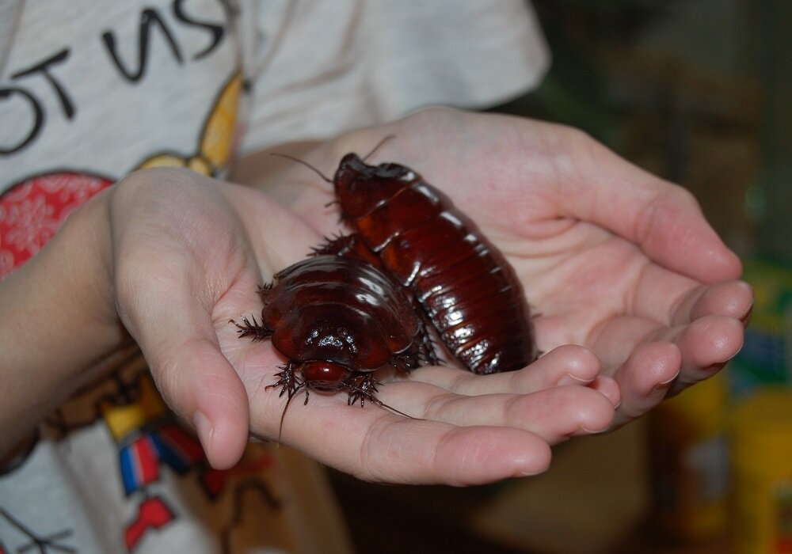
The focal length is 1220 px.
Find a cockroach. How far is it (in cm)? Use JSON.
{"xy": [435, 263], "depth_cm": 31.2}
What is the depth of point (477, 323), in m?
0.304
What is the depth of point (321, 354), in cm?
27.1
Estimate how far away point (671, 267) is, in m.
0.309
